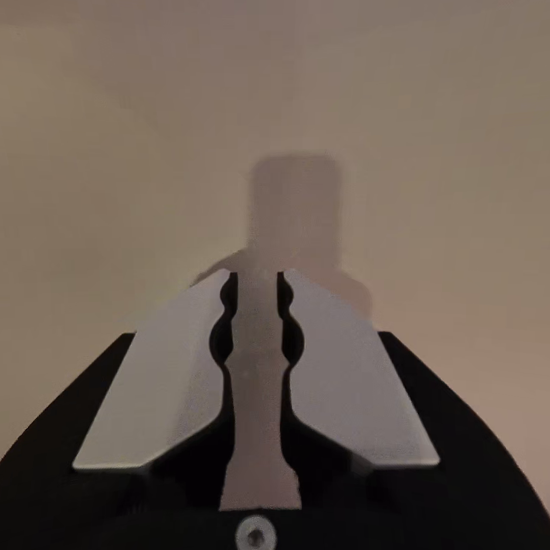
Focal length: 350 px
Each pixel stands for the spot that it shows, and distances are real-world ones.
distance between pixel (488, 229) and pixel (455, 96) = 0.072 meters.
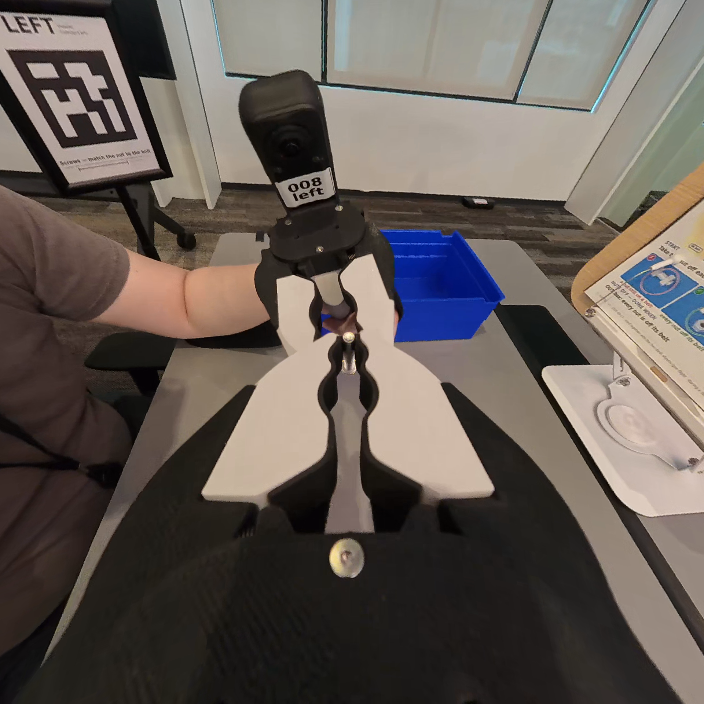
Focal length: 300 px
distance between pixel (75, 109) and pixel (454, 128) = 2.697 meters.
